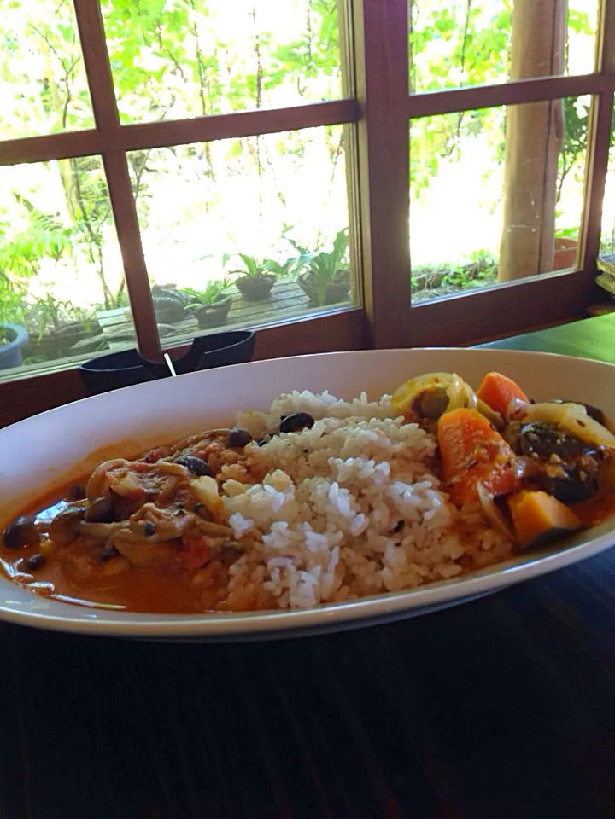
In real life, the eggplant piece seen at (559,461) is about 0.049 metres long.
The span of the sliced onion seen at (436,383) along its longest direction is 0.044 metres.
Measured across, the eggplant piece seen at (559,461) comes to 0.032 metres.
Width-wise, the carrot chunk seen at (474,456) comes in at 0.035 metres.
